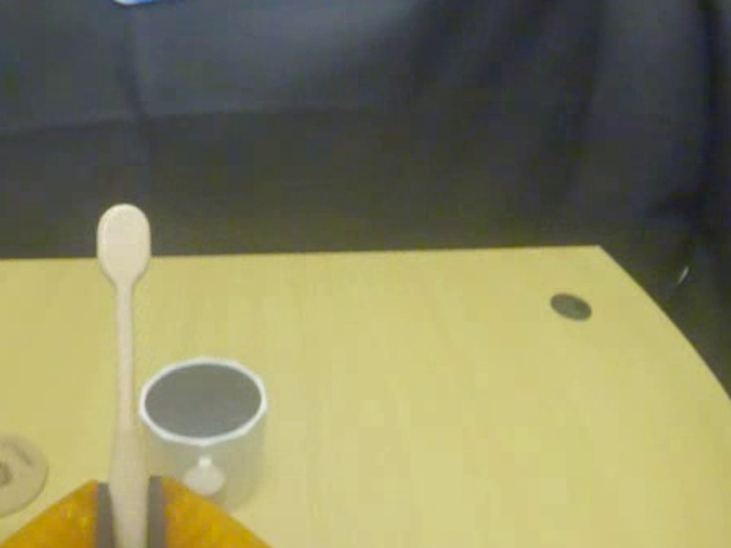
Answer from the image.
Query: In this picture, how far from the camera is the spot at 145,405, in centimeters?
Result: I'd estimate 29.4 centimeters.
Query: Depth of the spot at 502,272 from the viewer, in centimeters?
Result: It's roughly 67.9 centimeters from the lens.
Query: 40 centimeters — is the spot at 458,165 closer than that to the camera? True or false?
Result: False
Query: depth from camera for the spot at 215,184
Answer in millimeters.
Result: It's about 680 millimeters away.
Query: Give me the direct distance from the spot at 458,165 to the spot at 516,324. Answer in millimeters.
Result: Somewhere around 264 millimeters.
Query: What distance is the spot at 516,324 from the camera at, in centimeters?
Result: Somewhere near 57.5 centimeters.
